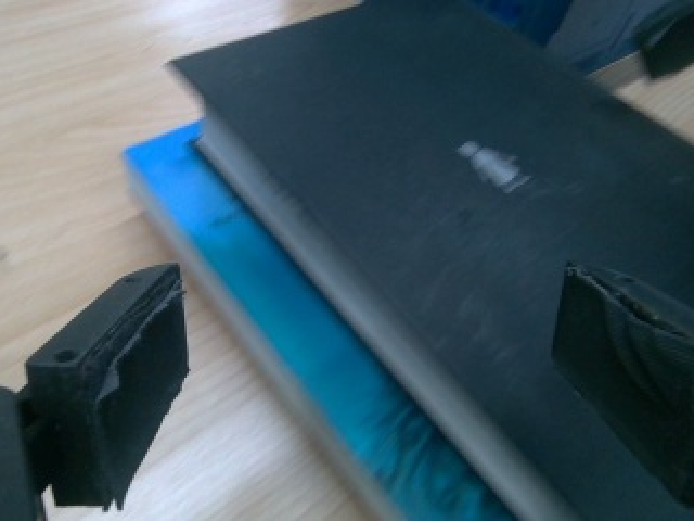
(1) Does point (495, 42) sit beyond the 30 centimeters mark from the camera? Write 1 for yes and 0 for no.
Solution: 0
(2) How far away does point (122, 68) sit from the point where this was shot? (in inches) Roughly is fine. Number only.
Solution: 11
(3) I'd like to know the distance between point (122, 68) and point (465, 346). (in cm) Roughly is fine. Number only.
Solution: 27
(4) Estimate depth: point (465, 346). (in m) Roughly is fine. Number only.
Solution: 0.12
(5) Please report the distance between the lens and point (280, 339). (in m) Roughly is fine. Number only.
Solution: 0.15
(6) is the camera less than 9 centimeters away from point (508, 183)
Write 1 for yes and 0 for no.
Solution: 0
